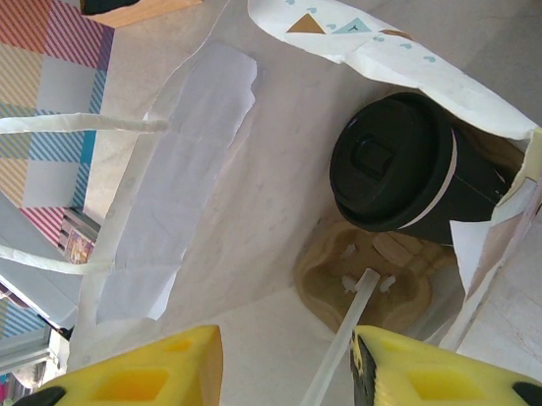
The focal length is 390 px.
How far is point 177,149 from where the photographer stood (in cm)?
17.3

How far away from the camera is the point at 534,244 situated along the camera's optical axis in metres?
0.297

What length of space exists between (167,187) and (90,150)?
0.630 metres

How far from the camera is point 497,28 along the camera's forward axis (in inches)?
12.15

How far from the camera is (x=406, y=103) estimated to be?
225 millimetres

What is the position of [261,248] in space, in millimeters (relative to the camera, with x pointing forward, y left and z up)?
(279, 7, -33)

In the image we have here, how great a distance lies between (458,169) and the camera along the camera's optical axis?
0.221 m

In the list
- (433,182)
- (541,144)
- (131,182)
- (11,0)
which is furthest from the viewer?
(11,0)

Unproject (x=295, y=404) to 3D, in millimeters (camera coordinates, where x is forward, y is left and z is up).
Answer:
(254, -16, -133)

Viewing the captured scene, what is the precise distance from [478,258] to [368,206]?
0.462ft

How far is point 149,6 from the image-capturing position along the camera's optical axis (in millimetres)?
526

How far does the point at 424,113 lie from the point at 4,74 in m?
0.629

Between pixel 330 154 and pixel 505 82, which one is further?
pixel 505 82

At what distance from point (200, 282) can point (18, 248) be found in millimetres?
233

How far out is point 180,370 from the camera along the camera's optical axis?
0.228ft

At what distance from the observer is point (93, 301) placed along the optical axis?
0.627 ft

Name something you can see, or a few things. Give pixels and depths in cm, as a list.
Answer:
- pulp cup carrier (326, 281): 36.9 cm
- takeout coffee (392, 165): 21.2 cm
- open white paper bag (196, 158): 18.4 cm

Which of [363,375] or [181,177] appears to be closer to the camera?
[363,375]
